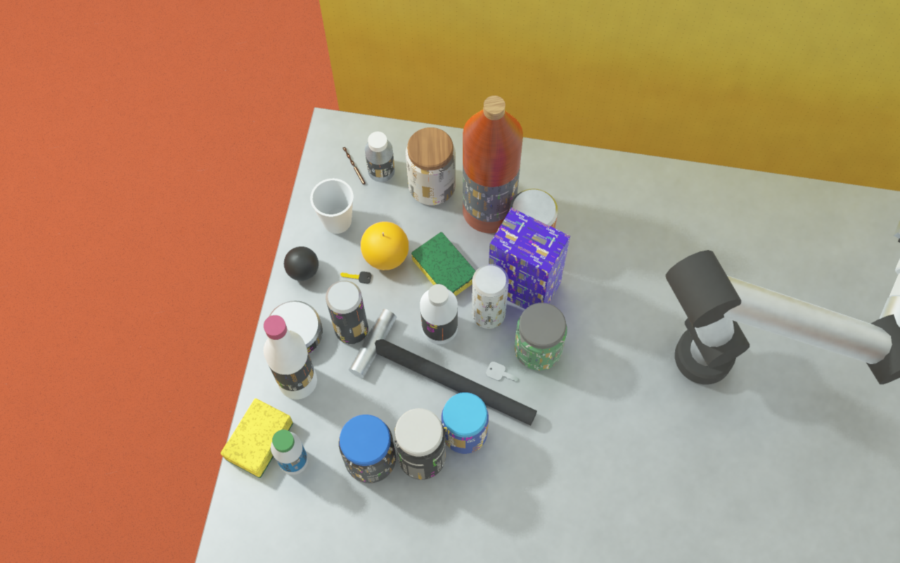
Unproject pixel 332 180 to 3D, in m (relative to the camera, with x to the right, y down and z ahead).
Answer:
(-0.187, -0.160, 1.744)

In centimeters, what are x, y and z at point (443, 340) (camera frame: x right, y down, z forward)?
(-1.0, 9.1, 170.1)

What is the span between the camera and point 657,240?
5.858 feet

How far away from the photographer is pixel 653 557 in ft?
5.182

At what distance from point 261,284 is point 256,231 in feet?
0.454

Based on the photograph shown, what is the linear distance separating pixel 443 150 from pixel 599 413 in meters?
0.470

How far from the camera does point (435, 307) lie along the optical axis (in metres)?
1.614

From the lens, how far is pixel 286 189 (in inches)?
102.95

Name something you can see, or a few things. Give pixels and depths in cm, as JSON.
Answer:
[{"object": "bottle", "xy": [289, 452], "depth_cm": 155.1}, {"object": "jar", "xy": [465, 423], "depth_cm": 156.2}]

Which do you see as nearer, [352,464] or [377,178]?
[352,464]

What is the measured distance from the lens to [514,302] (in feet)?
5.695

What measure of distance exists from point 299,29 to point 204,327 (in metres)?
0.833

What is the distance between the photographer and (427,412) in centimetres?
152.5

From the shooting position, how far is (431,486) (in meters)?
1.624

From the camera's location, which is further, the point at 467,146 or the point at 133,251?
the point at 133,251

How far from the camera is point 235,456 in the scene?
1.610m

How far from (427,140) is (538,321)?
13.43 inches

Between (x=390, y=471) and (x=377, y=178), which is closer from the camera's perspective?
(x=390, y=471)
